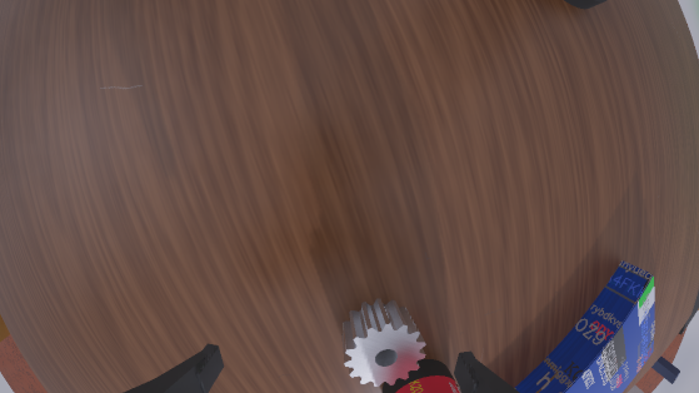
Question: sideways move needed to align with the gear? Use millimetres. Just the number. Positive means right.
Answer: 17

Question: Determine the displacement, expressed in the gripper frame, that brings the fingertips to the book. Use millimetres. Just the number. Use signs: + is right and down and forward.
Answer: 178, 38, 26

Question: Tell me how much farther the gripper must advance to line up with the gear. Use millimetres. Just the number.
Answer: 18

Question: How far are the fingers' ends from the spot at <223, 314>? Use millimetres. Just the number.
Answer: 69

